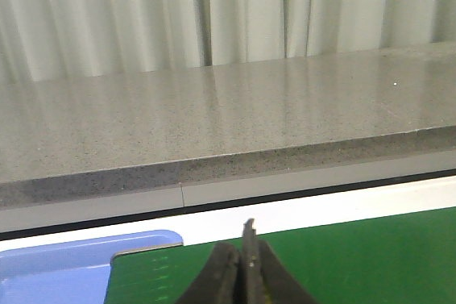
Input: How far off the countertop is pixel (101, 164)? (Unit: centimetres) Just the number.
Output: 0.0
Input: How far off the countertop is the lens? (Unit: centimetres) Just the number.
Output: 24.3
